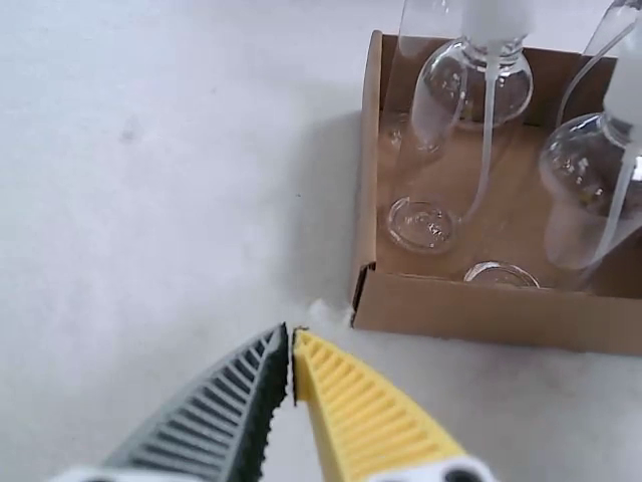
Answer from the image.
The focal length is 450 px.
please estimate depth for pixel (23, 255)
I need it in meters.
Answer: 0.266 meters
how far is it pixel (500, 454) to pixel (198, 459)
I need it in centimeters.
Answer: 18.9 centimeters
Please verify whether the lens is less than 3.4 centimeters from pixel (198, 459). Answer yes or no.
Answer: no
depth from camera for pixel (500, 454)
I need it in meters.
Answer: 0.223 meters
